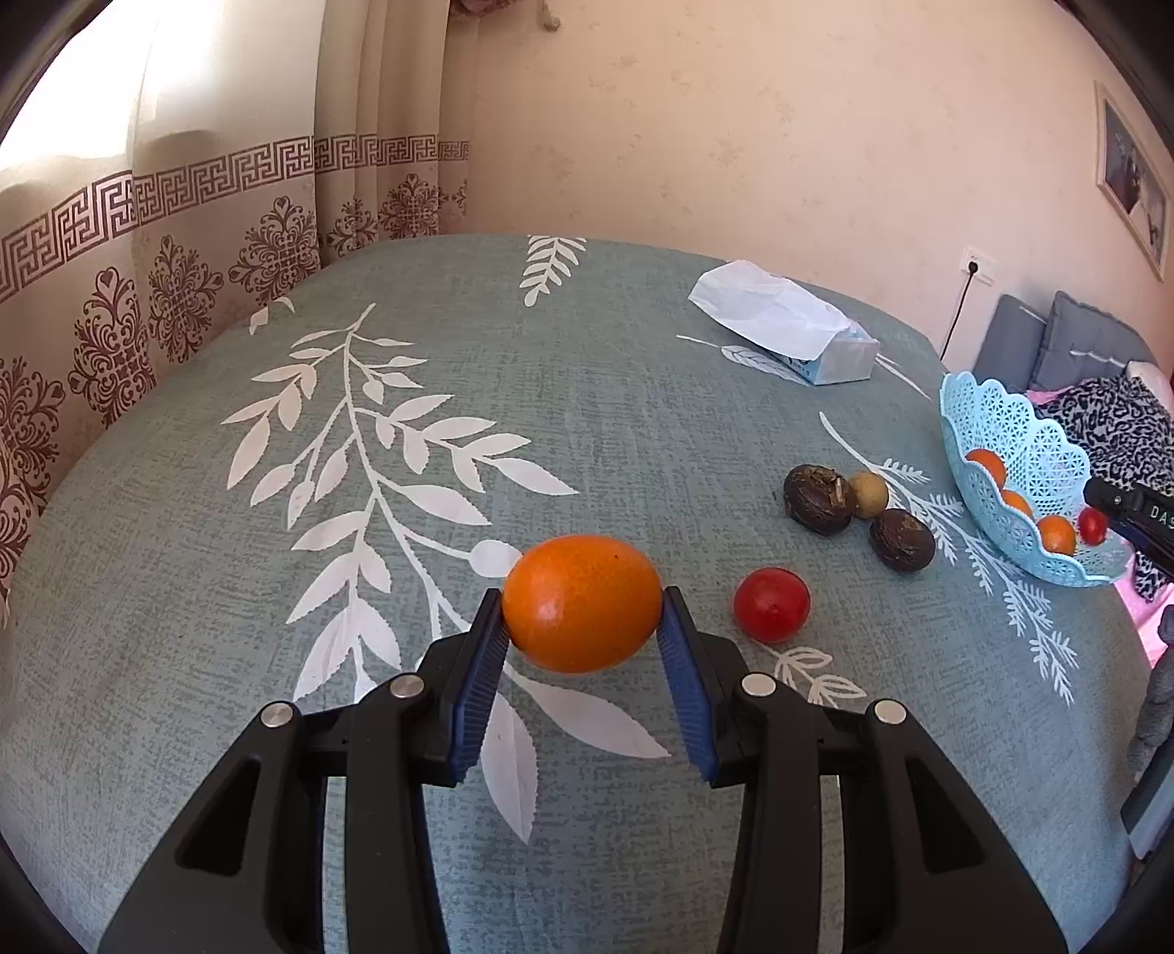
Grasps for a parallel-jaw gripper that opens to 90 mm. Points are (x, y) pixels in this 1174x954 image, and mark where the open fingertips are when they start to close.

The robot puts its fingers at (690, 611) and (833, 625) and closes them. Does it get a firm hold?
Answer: Yes

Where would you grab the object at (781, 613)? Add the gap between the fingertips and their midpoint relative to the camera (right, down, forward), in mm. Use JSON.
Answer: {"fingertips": [[715, 573], [814, 653]], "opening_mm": 52, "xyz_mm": [71, 50, 160]}

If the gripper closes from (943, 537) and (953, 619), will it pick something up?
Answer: No

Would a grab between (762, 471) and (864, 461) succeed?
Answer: No

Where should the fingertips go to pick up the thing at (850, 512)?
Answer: [[847, 470], [851, 561]]

